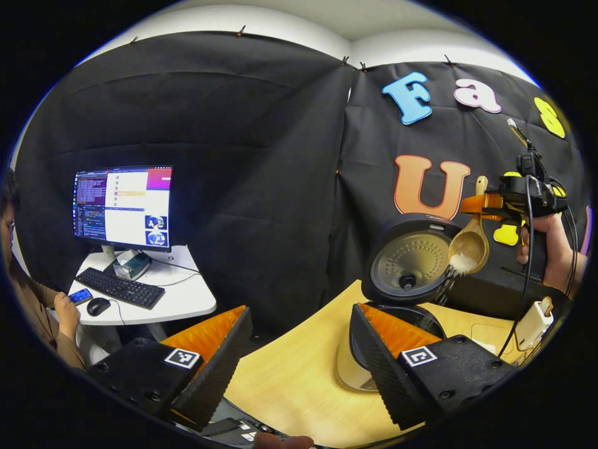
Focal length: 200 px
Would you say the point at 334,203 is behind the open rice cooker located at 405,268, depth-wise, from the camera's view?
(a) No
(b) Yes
(b) Yes
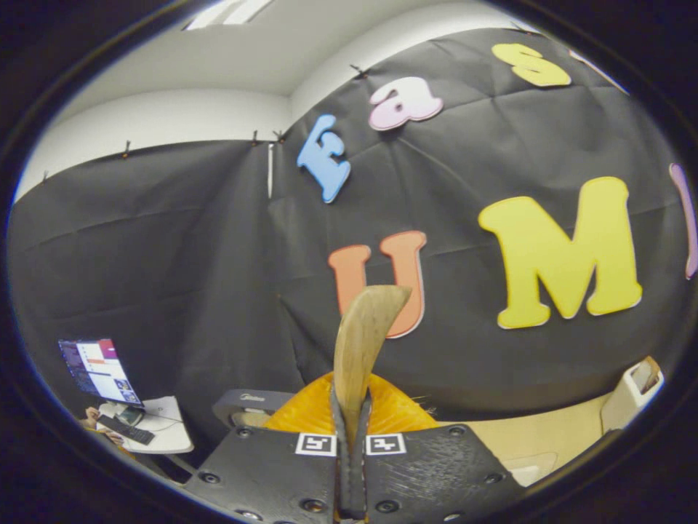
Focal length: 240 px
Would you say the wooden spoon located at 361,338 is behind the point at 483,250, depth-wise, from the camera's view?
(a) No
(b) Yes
(a) No
